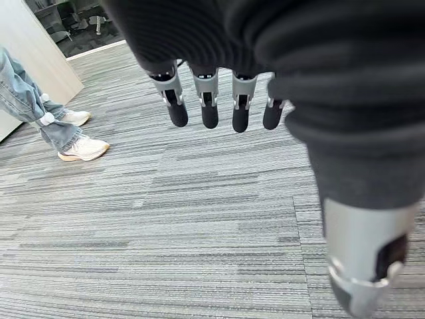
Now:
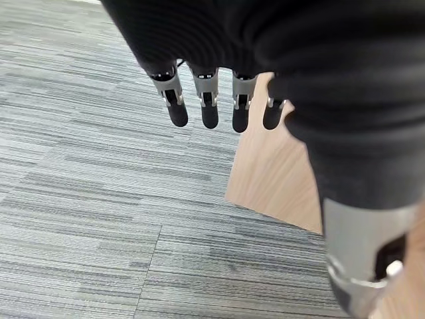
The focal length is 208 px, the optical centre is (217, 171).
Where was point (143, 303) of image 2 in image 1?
[312, 279]
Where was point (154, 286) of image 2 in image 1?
[316, 259]
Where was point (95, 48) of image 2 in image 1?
hidden
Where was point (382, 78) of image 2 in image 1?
on the gripper
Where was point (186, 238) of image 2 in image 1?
hidden
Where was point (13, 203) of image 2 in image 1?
[151, 205]
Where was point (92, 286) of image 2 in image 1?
[249, 267]
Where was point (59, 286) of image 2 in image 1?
[218, 270]
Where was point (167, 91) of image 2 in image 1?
on the gripper
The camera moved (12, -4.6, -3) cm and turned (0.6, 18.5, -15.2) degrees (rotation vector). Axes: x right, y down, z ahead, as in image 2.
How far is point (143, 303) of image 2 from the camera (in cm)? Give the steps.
In image 1: (312, 279)
Lens distortion: small
With the camera's turn undone = (312, 279) rotated by (-0.6, -18.5, 15.2) degrees = (211, 286)
Shift in x = 211 - 143 = 68 px
Pixels from centre = 211 - 217 = -6 px
Depth = (focal length * move right - pixels from centre * move ahead) / shift = (208 * 12 - (-6) * (-3)) / 68 = (2496 - 18) / 68 = 2478 / 68 = 36.4 cm
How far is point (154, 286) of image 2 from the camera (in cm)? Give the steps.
In image 1: (316, 259)
Lens distortion: small
With the camera's turn undone = (316, 259) rotated by (-0.6, -18.5, 15.2) degrees = (219, 268)
Shift in x = 219 - 154 = 65 px
Pixels from centre = 219 - 217 = 2 px
Depth = (focal length * move right - pixels from centre * move ahead) / shift = (208 * 12 - 2 * (-3)) / 65 = (2496 - (-6)) / 65 = 2502 / 65 = 38.5 cm
